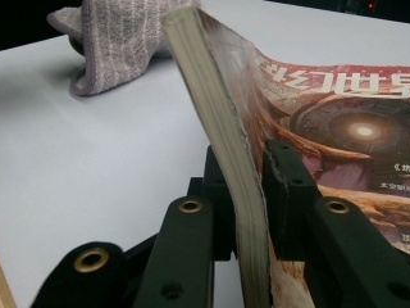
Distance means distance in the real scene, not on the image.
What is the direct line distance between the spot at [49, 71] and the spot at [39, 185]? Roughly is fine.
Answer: 8 inches.
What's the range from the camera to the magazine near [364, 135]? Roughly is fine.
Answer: 7 inches.
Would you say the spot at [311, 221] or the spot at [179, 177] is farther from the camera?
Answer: The spot at [179, 177].
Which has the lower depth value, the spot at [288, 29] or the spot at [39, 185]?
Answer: The spot at [39, 185].
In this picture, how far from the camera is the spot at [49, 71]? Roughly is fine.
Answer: 14 inches.
